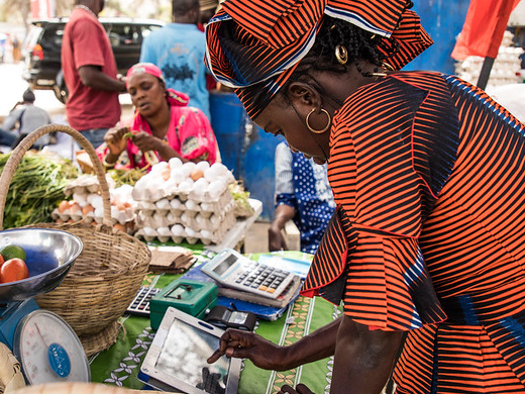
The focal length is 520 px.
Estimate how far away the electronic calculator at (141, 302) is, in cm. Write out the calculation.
Opposite edges: (150, 286), (136, 314)
Physical size: about 12.1 cm
Size in the image = sqrt((150 - 136)^2 + (314 - 286)^2) = 31 px
Depth = focal length * physical size / size in the image = 520 * 12.1 / 31 = 203.0 cm
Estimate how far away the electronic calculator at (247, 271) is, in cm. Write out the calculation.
Opposite edges: (209, 260), (285, 289)
Physical size: about 32.2 cm
Size in the image = sqrt((285 - 209)^2 + (289 - 260)^2) = 81 px
Depth = focal length * physical size / size in the image = 520 * 32.2 / 81 = 206.7 cm
